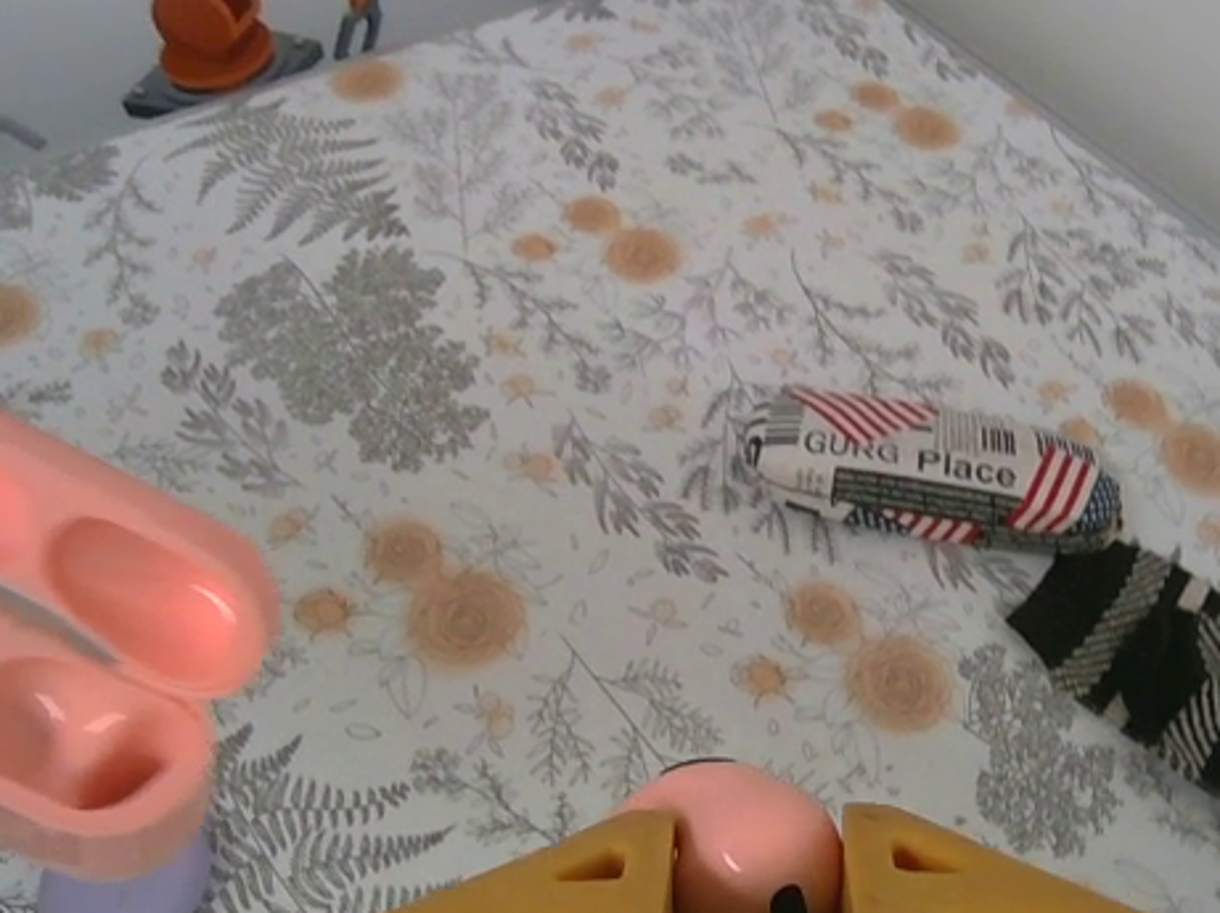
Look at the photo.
**Is the flag-printed packet at column 903, row 467 neither right of the centre nor in the exact middle of the photo?**
no

**If the image were displayed upside down on a monitor, which of the flag-printed packet at column 903, row 467 or the salmon-pink earbud at column 758, row 864 would a viewer see further up the screen?**
the salmon-pink earbud

**Assuming identical actual sizes, which would cover more pixels: the flag-printed packet at column 903, row 467 or the salmon-pink earbud at column 758, row 864?**
the salmon-pink earbud

**The flag-printed packet at column 903, row 467 would linger in the frame longest under a pan in which direction, right or left?**
right

